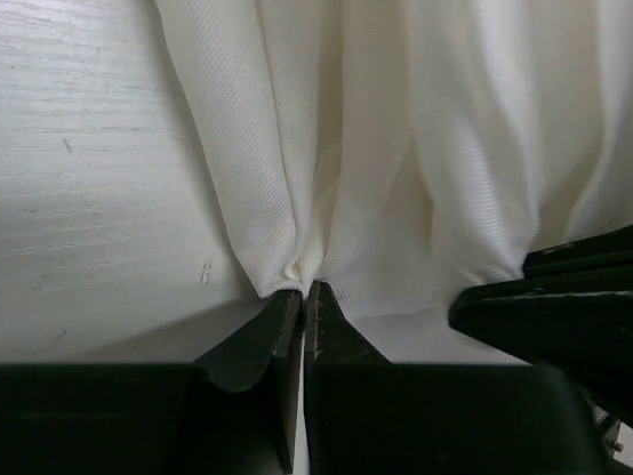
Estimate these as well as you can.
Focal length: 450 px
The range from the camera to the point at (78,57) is 0.095 metres.
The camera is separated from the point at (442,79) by 0.109 metres.
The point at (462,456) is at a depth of 0.030 metres.
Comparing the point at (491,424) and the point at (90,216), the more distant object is the point at (90,216).
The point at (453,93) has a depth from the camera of 0.111 metres.
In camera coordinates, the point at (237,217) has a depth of 0.119 metres.
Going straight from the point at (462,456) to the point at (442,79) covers 0.098 metres.
